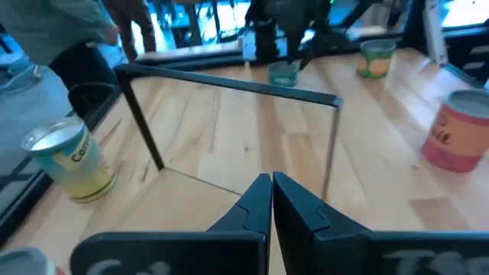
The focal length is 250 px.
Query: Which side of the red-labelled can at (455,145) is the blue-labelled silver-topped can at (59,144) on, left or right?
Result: left
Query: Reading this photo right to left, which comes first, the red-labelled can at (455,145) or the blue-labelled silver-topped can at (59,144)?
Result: the red-labelled can
